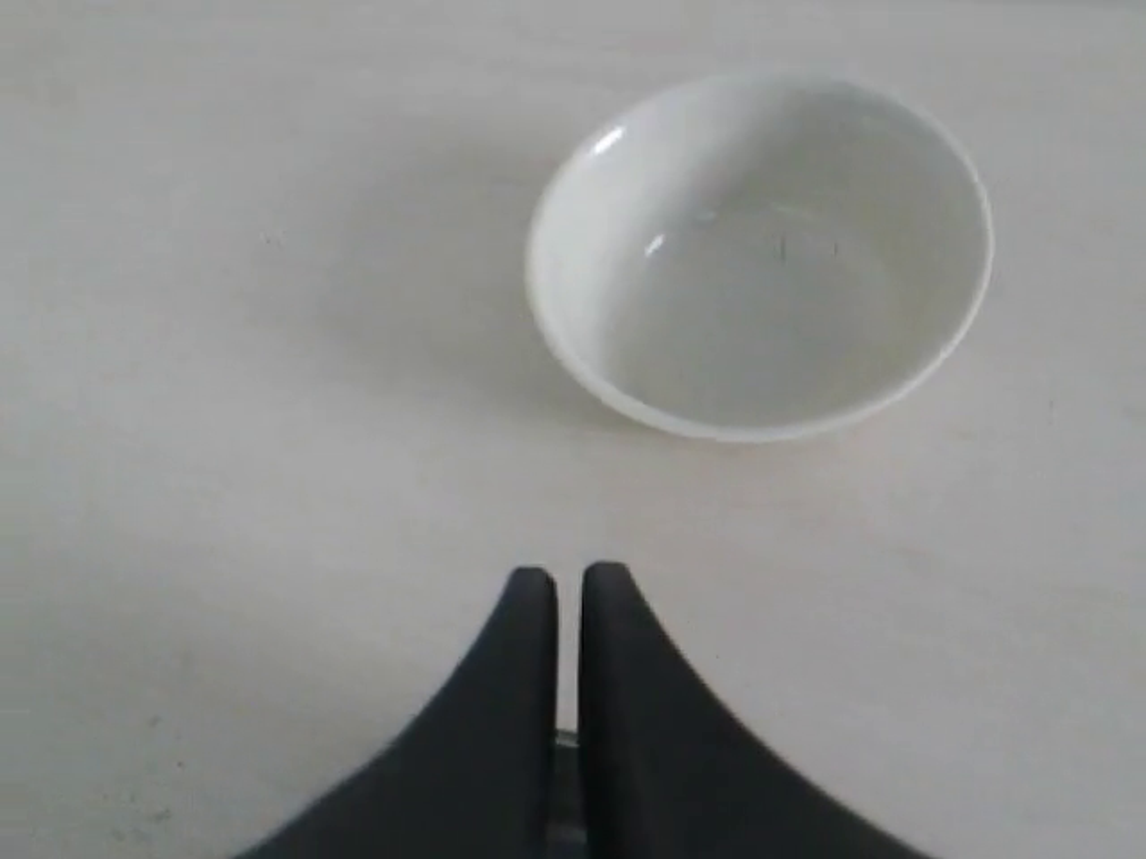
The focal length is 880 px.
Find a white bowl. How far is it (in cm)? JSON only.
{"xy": [761, 249], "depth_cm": 31.5}
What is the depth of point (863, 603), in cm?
24.8
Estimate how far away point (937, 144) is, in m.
0.258
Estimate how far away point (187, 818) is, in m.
0.252
